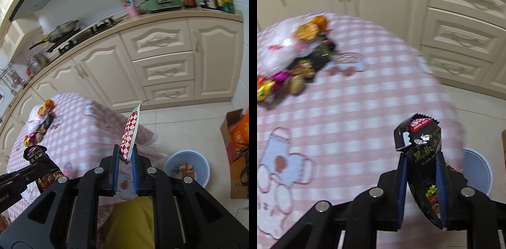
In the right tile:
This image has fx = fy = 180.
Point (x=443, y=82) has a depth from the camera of 1.038 metres.
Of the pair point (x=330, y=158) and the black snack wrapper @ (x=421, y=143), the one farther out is point (x=330, y=158).
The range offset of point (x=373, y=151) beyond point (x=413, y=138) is 0.075 metres.
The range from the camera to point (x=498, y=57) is 0.719 metres.
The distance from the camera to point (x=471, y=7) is 0.548 metres.
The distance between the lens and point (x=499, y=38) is 0.619 metres.
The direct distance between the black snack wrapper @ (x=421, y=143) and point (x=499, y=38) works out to 0.834 metres.
